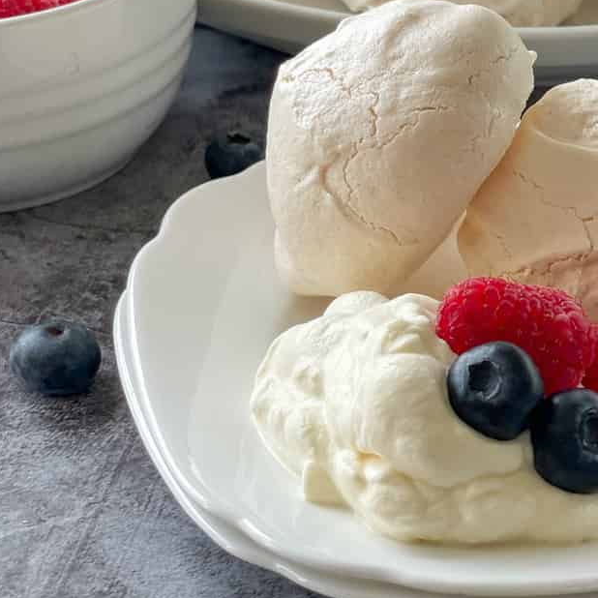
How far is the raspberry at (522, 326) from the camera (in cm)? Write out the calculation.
Edge pixels: (444, 296), (589, 363)
Physical size ≈ 2.6 cm
Size in pixels = √((589 − 444)² + (363 − 296)²) = 160 px
Focal length ≈ 1440 px
Distance = focal length × physical size / size in pixels = 1440 × 2.6 / 160 = 23.4 cm
